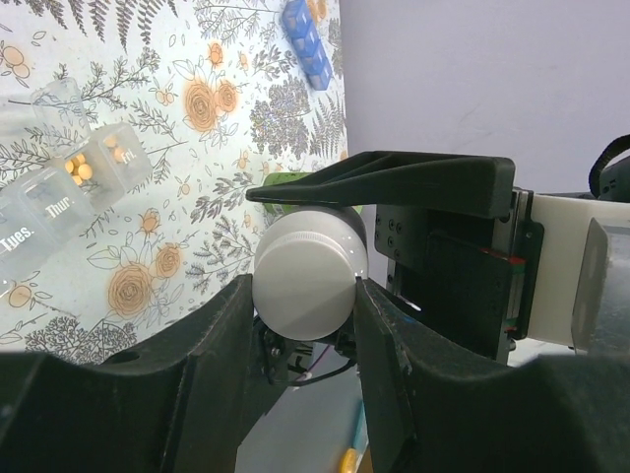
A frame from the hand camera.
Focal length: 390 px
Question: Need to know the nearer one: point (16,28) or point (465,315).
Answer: It looks like point (465,315) is nearer.

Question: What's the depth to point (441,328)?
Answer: Somewhere near 7.2 in.

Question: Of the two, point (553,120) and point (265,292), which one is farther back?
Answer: Point (553,120) is more distant.

